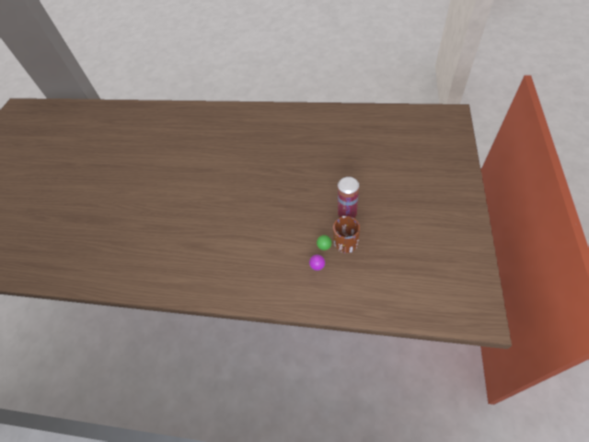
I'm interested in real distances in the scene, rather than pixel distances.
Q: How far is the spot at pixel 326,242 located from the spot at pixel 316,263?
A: roughly 0.066 meters
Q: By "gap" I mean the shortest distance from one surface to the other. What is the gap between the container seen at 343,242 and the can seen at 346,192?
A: roughly 0.032 meters
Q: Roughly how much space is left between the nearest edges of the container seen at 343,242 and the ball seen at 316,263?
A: roughly 0.051 meters
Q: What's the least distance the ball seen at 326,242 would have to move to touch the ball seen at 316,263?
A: roughly 0.022 meters
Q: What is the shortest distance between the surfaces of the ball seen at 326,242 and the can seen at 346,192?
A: roughly 0.076 meters
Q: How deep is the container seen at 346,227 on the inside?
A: roughly 0.072 meters
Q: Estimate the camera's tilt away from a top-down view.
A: roughly 35 degrees
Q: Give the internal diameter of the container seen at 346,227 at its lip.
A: roughly 0.060 meters
